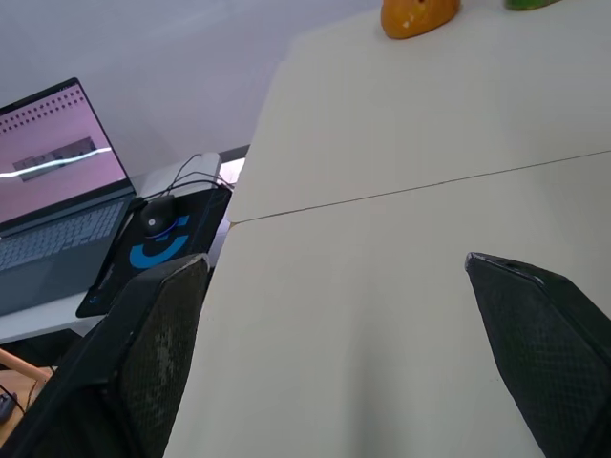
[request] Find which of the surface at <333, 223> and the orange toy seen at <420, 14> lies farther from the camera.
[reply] orange toy seen at <420, 14>
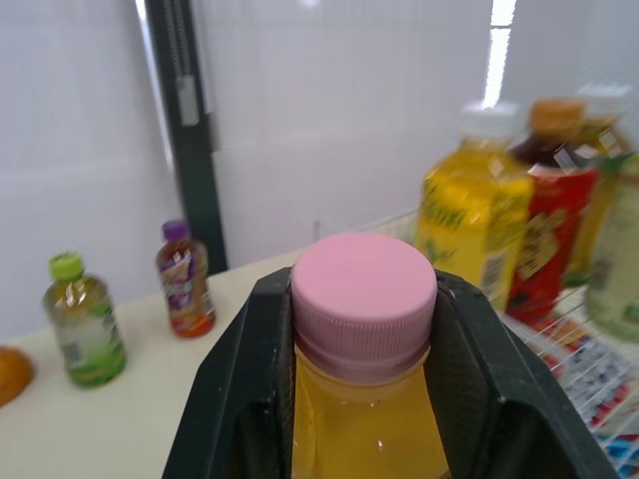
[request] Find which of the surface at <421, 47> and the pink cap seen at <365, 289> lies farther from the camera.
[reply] surface at <421, 47>
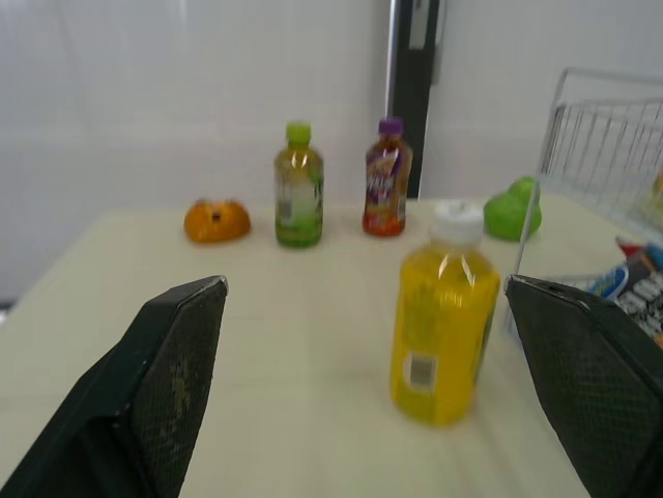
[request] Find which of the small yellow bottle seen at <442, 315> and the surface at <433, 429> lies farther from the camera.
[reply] surface at <433, 429>
